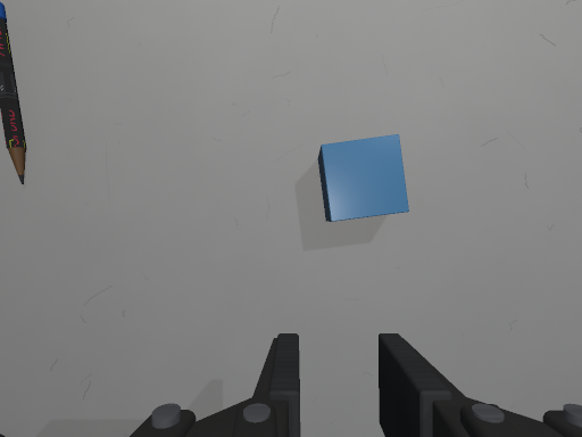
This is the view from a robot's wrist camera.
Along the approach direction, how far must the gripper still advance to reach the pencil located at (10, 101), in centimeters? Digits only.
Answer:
10.6
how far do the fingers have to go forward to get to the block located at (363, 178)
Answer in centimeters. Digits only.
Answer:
7.1
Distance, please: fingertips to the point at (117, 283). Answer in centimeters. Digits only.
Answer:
17.1
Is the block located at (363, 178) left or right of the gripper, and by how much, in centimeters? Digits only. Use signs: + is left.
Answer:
-2.1
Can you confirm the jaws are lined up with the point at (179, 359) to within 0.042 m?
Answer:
no
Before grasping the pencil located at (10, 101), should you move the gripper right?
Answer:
no
